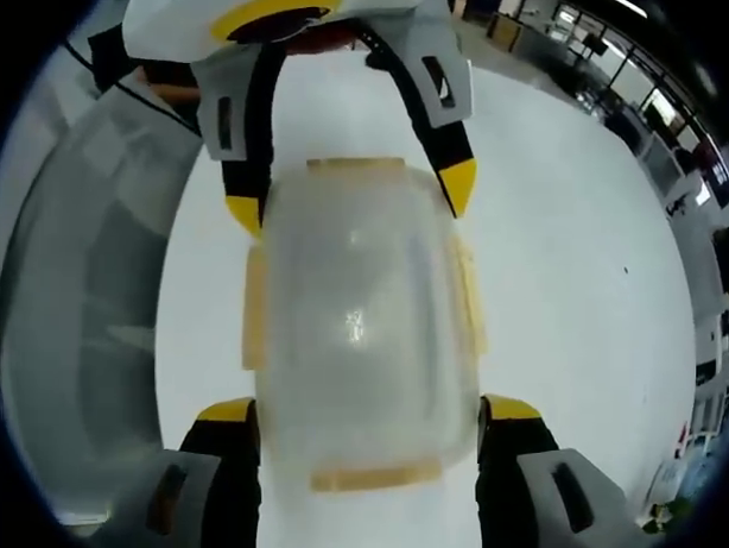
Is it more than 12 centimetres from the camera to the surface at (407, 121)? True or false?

True

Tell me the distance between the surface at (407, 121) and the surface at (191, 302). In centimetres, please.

31.0 centimetres

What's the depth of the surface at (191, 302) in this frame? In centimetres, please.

18.2 centimetres

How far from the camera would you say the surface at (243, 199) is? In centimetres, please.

13.0 centimetres

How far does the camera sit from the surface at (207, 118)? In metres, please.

0.089 metres

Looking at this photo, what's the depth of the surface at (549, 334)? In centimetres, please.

18.8 centimetres

